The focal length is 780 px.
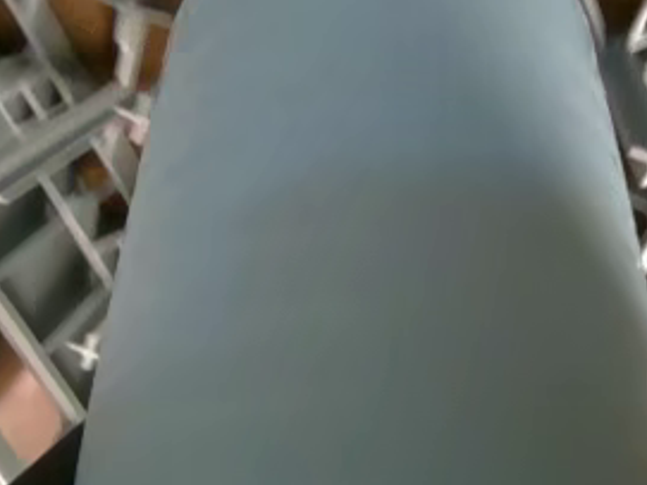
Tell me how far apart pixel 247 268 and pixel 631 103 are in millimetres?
143

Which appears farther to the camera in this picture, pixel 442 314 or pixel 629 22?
pixel 629 22

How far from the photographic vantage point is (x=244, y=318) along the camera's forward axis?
72mm

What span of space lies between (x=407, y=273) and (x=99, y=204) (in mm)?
254

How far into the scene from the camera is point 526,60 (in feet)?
0.284

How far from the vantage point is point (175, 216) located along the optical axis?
0.085 metres

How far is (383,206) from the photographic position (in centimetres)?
7.3

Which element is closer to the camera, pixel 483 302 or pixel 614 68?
pixel 483 302

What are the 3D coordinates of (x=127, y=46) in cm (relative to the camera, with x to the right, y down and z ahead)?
(-6.4, -6.5, 25.5)

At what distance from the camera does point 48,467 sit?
0.312 ft

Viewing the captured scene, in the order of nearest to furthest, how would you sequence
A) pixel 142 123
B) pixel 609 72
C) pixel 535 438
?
pixel 535 438 → pixel 609 72 → pixel 142 123

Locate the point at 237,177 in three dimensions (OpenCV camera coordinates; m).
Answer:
(-0.009, -0.007, 0.080)

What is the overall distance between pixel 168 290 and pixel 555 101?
48 millimetres

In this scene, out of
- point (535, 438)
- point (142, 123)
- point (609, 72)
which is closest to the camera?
point (535, 438)

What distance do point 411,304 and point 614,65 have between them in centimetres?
17.0

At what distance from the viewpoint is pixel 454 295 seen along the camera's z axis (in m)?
0.070

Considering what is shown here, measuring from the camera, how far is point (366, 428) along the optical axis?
0.065 m

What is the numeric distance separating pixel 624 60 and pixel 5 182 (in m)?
0.172

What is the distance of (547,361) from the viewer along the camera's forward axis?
70mm

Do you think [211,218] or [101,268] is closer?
[211,218]

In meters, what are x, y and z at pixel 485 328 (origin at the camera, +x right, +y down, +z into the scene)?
(0.015, 0.008, 0.069)

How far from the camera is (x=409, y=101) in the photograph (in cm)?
7.8
